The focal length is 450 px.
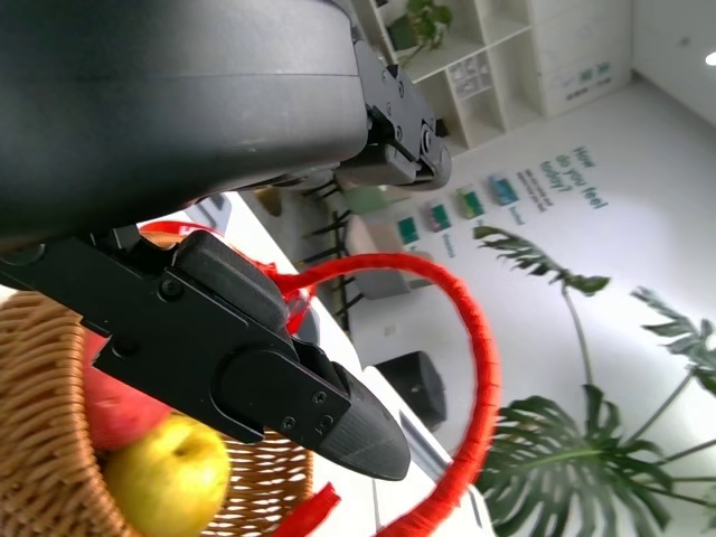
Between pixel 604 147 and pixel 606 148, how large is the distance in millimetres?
23

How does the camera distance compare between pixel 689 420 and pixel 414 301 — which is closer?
pixel 689 420

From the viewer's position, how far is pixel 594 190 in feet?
10.24

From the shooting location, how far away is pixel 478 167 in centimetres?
378.6

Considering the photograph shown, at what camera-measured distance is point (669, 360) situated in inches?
90.49

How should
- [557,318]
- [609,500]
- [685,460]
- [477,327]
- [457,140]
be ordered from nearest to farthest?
[477,327] → [609,500] → [685,460] → [557,318] → [457,140]

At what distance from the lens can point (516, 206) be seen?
11.020ft

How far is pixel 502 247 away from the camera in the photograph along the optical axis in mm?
2062

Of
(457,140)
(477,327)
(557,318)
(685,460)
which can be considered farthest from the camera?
(457,140)

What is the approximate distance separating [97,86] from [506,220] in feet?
11.38

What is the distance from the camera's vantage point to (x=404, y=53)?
3476mm

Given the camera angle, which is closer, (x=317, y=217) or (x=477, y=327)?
(x=477, y=327)

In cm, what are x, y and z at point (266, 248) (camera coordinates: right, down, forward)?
(-13.1, -2.7, 60.0)

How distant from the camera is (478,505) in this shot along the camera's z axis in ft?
3.87

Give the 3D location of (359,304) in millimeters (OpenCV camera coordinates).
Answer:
(-35, 284, 3482)

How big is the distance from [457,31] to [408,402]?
9.570ft

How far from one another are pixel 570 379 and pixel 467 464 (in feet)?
8.66

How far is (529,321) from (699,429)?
993mm

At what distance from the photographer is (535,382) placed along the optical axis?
255.0 cm

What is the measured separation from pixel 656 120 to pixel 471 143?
138.6 cm

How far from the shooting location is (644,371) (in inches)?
91.39

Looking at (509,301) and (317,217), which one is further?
(317,217)

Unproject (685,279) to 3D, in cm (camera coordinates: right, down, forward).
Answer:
(182.8, 6.0, 250.0)
